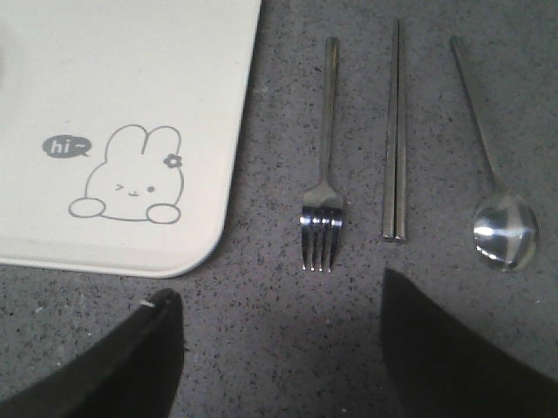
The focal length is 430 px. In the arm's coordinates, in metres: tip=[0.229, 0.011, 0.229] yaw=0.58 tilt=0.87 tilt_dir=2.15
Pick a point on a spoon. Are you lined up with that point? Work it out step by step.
Spoon: at (504, 225)
Spot straight below the gripper: (288, 374)
Gap right in the picture ~ 0.129 m
Gap up in the picture ~ 0.079 m
Picture right, in the arm's axes = (cos(yaw), sin(yaw)) = (cos(0.58), sin(0.58)) = (0.836, 0.548)
Picture up, in the arm's axes = (-sin(yaw), cos(yaw)) = (-0.548, 0.836)
Move = gap right * picture right + gap up * picture up = 0.129 * (0.836, 0.548) + 0.079 * (-0.548, 0.836) = (0.065, 0.137) m
New position = tip + move = (0.229, 0.011) + (0.065, 0.137) = (0.294, 0.148) m
Distance to move = sqrt(0.065**2 + 0.137**2) = 0.152 m
Lined up (within 0.02 m)? 0.152 >= 0.02, so no
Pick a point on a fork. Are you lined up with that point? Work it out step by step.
Fork: at (323, 202)
Spot straight below the gripper: (288, 374)
Gap right in the picture ~ 0.024 m
Gap up in the picture ~ 0.095 m
Picture right, in the arm's axes = (cos(yaw), sin(yaw)) = (cos(0.58), sin(0.58)) = (0.836, 0.548)
Picture up, in the arm's axes = (-sin(yaw), cos(yaw)) = (-0.548, 0.836)
Move = gap right * picture right + gap up * picture up = 0.024 * (0.836, 0.548) + 0.095 * (-0.548, 0.836) = (-0.032, 0.093) m
New position = tip + move = (0.229, 0.011) + (-0.032, 0.093) = (0.197, 0.104) m
Distance to move = sqrt((-0.032)**2 + 0.093**2) = 0.098 m
Lined up (within 0.02 m)? 0.098 >= 0.02, so no
